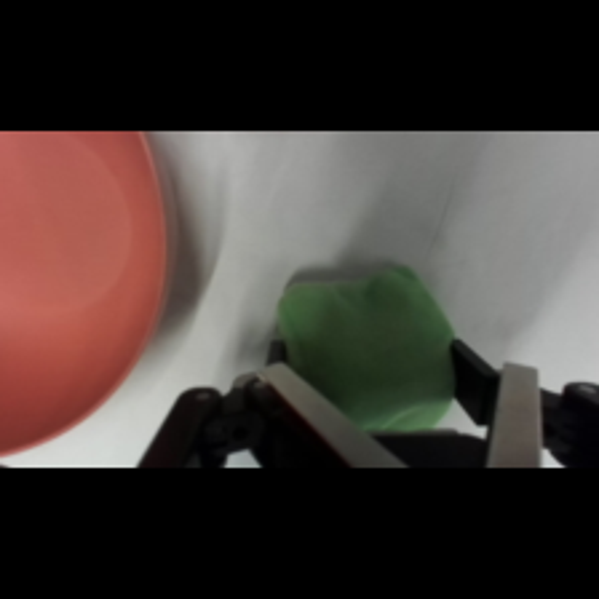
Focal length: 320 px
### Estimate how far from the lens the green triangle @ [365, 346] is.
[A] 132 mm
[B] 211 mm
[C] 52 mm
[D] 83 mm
A

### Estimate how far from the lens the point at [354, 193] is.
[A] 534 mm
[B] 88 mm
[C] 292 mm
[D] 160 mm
D

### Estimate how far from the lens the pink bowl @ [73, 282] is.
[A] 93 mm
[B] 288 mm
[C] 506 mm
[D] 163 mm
D

